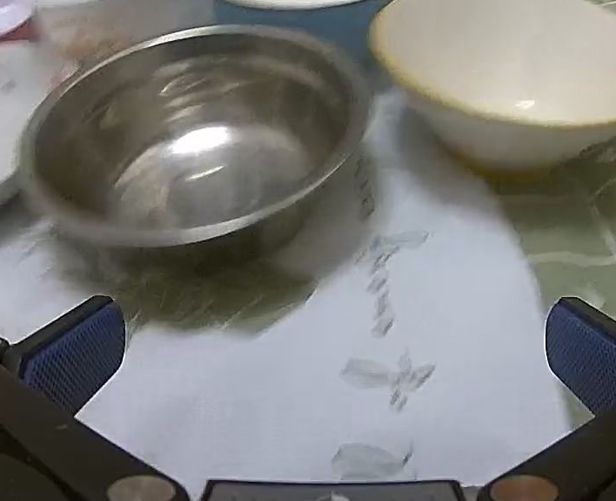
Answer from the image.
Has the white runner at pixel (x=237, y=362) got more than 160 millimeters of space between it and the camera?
Yes.
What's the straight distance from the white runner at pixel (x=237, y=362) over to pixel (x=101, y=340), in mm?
136
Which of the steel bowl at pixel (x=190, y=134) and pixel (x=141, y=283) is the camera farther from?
steel bowl at pixel (x=190, y=134)
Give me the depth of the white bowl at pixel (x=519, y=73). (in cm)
34.4
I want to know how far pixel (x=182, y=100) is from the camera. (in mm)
351
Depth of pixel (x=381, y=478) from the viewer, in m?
0.212
